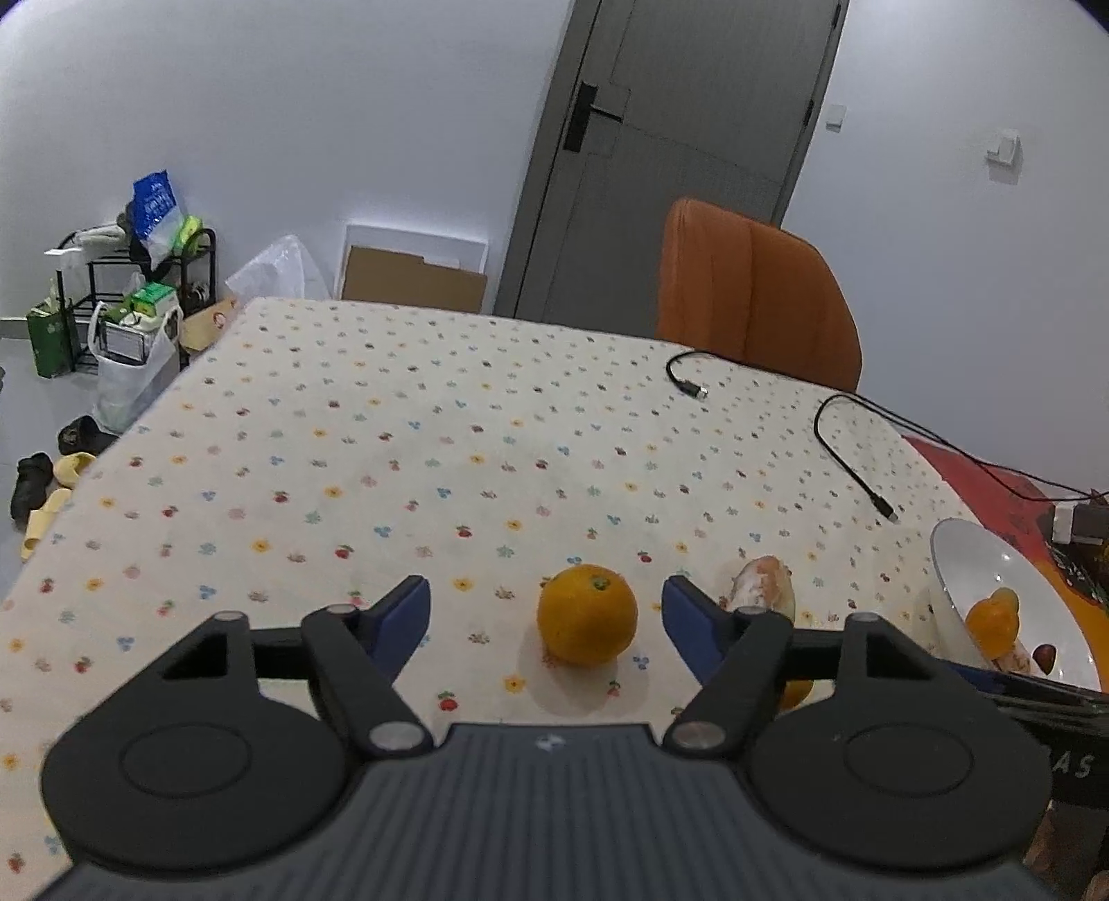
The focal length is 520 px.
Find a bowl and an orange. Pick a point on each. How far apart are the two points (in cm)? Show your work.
Bowl: pixel (972, 561), depth ~ 29.2 cm
Orange: pixel (587, 614), depth ~ 17.8 cm
Gap in the image plane ~ 31.2 cm
Depth gap = 29.2 - 17.8 = 11.4 cm
Distance = sqrt(gap in the image plane**2 + depth gap**2) = sqrt(31.2**2 + 11.4**2) = 33.2 cm
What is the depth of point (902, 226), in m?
1.015
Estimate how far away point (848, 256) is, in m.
1.234
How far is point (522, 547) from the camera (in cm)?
23.8
